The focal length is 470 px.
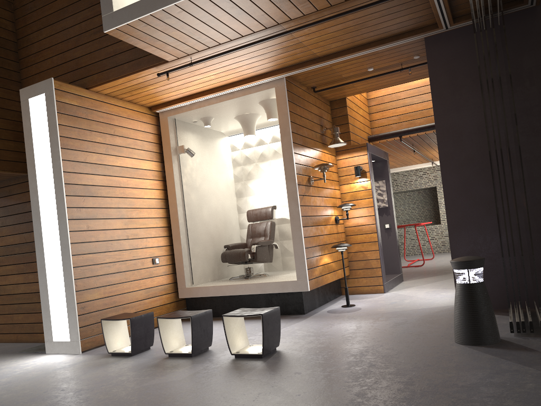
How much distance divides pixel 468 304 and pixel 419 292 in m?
3.17

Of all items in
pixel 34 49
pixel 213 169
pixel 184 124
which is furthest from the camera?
pixel 213 169

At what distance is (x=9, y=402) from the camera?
3602mm

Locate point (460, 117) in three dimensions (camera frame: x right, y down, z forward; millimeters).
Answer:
(2073, -1183, 5093)

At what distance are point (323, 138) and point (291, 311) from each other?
2.60m

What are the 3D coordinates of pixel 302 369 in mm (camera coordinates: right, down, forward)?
(245, 1099, 3588)

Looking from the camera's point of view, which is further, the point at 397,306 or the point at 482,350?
the point at 397,306

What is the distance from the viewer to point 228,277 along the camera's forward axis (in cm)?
765

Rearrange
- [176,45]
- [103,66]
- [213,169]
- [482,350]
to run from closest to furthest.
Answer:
[482,350]
[176,45]
[103,66]
[213,169]

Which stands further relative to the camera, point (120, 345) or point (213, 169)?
point (213, 169)

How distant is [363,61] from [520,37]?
5.64 ft

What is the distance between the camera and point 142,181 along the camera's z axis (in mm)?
6341

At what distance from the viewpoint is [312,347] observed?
4270mm

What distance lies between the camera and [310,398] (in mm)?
2936

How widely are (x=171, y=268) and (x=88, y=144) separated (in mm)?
2067

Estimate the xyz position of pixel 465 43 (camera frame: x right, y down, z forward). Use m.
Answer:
(2.10, -1.97, 5.06)

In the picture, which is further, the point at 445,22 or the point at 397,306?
the point at 397,306

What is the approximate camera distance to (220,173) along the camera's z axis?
778 cm

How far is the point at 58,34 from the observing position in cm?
585

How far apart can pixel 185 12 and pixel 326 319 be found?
11.8ft

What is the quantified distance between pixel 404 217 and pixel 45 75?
12.1 m

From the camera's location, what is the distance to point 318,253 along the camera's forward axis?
623 centimetres

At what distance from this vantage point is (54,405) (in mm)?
3392
